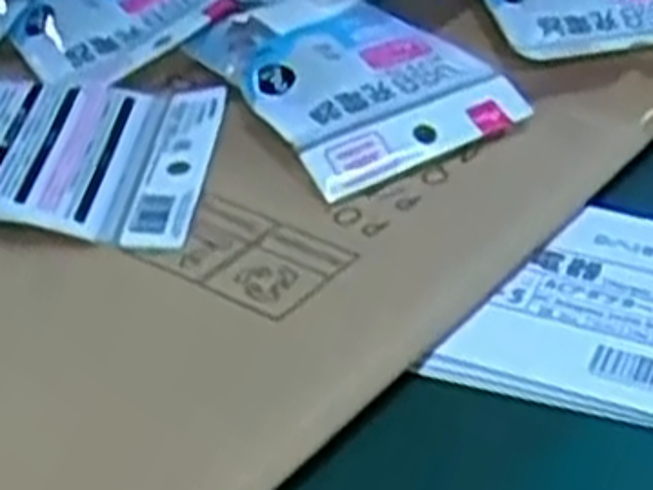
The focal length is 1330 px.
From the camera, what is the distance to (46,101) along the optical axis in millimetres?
551

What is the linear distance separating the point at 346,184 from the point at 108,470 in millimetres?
180

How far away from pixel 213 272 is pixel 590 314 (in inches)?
5.37

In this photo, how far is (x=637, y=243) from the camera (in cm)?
50.5

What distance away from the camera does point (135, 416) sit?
1.918 feet

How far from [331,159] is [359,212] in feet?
0.09

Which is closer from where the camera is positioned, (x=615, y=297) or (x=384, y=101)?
(x=615, y=297)

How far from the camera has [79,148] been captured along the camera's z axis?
0.54 meters

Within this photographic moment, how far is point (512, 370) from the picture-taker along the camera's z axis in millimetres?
447

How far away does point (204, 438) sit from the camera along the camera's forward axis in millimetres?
581

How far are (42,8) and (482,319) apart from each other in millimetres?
281

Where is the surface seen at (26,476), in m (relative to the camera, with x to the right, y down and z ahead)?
(-0.135, 0.104, 0.603)

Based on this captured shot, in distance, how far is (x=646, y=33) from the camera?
0.59 m

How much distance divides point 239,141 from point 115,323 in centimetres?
9.6

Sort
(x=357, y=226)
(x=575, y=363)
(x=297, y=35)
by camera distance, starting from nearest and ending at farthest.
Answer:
(x=575, y=363)
(x=357, y=226)
(x=297, y=35)

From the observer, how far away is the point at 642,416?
0.43m

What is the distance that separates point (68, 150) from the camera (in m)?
0.53

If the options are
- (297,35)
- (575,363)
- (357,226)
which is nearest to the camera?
(575,363)

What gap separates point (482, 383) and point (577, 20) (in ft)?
0.70

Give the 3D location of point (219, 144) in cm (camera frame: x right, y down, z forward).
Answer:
(-4.3, -4.0, 54.7)

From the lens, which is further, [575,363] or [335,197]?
[335,197]

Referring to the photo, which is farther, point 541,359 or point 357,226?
point 357,226

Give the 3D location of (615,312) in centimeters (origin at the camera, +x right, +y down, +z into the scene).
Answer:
(10.4, 2.4, 47.3)
